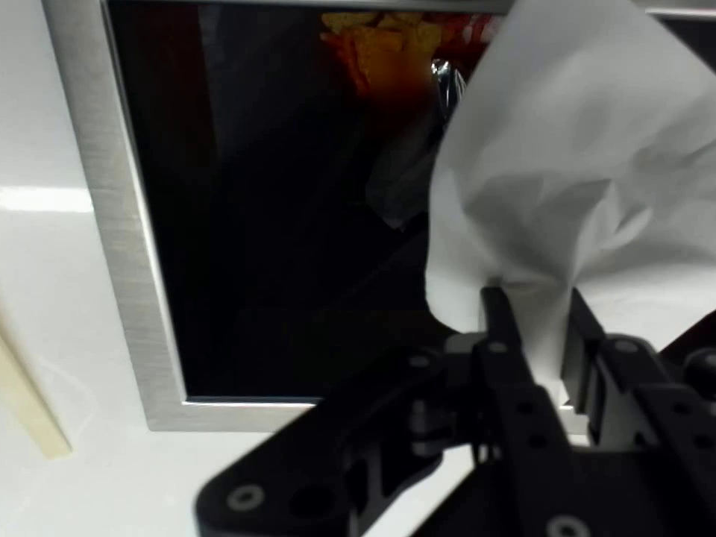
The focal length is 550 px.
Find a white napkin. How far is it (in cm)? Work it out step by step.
Pixel: (621, 191)
Edge pixels: (452, 328), (715, 75)
Size in the image = √((715 − 452)² + (328 − 75)²) = 365 px
Real size ≈ 10.5 cm
Depth = focal length × real size ÷ size in the image = 550 × 10.5 ÷ 365 = 15.8 cm
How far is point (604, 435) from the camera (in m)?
0.127
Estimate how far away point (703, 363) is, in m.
0.121
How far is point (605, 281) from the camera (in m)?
0.167
